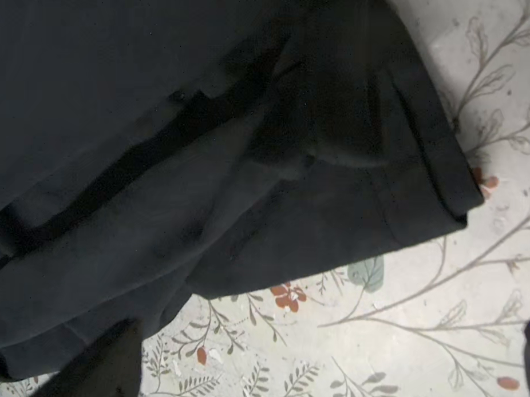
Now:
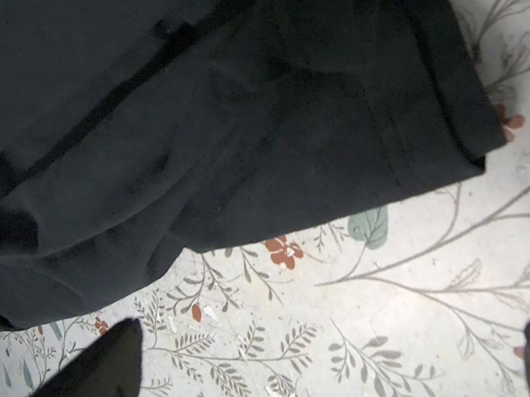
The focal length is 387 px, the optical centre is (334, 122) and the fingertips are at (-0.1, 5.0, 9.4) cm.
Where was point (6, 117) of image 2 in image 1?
[21, 174]
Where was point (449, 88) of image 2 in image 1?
[434, 157]
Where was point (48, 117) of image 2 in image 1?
[61, 172]
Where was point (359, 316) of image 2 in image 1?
[358, 354]
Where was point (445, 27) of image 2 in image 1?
[431, 105]
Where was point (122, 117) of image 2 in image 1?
[146, 193]
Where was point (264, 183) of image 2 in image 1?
[273, 236]
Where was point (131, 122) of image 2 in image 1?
[155, 198]
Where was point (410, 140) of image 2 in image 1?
[404, 201]
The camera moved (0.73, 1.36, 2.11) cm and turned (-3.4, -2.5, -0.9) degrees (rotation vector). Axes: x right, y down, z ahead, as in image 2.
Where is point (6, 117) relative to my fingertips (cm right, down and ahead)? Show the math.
In image 1: (21, 174)
Lens distortion: small
Without the rotation = (21, 174) rotated by (3.4, 2.5, 0.9) degrees = (49, 145)
Shift in x = 49 - 6 = 43 px
Pixels from centre = 49 - 334 = -285 px
Depth = (focal length · move right - pixels from centre · move ahead) / shift = (387 · 0.73 - (-285) · 2.11) / 43 = (282.51 - (-601.35)) / 43 = 883.86 / 43 = 20.6 cm
Right of the camera = (x - centre x) · depth / focal length = (6 - 334) · 20.6 / 387 = -17.5 cm
Down from the camera = (y - centre y) · depth / focal length = (117 - 122) · 20.6 / 387 = -0.3 cm
From the fingertips = (right, down, depth) - fingertips = (-17.5, -0.3, 20.6) - (-0.1, 5.0, 9.4) = (-17.4, -5.3, 11.2) cm
Would closing now pinch that exact spot? no
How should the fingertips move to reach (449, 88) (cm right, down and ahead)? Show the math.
In image 1: (434, 157)
Lens distortion: small, but non-square pixels can throw off triangulation
Depth by eye ≈ 12.1 cm
Right of the camera = (x - centre x) · depth / focal length = (449 - 334) · 12.1 / 387 = 3.6 cm
Down from the camera = (y - centre y) · depth / focal length = (88 - 122) · 12.1 / 387 = -1.1 cm
From the fingertips = (right, down, depth) - fingertips = (3.6, -1.1, 12.1) - (-0.1, 5.0, 9.4) = (3.7, -6.1, 2.7) cm
Would closing now pinch that exact spot? no
